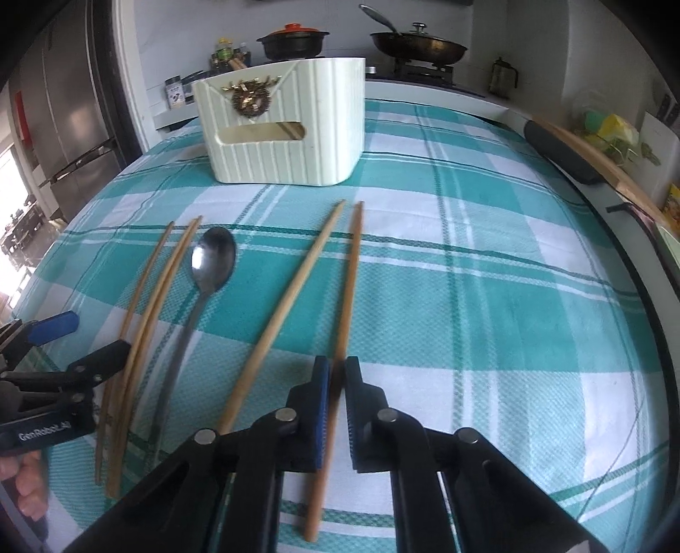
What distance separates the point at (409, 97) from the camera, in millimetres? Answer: 481 millimetres
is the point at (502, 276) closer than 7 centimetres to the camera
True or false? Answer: false
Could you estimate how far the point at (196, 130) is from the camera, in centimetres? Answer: 46.4 centimetres
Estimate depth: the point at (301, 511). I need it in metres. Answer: 0.085 metres
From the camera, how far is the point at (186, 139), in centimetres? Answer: 42.4 centimetres
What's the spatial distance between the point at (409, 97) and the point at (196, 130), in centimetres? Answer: 51.2 centimetres
